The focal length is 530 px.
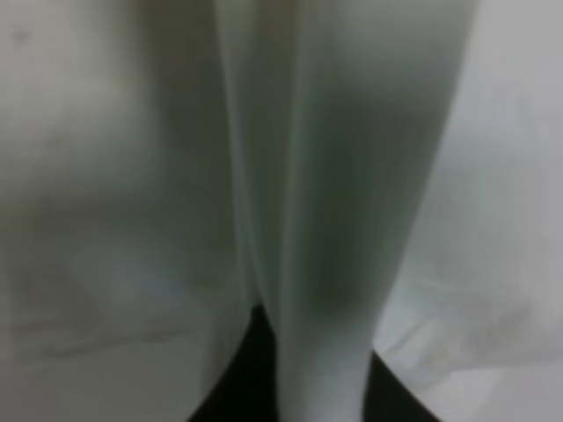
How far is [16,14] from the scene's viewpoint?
100 millimetres

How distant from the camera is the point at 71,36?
10.4 centimetres

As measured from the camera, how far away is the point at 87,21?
103 mm

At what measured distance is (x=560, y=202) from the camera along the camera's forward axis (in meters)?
0.142

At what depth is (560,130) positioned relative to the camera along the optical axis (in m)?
0.130
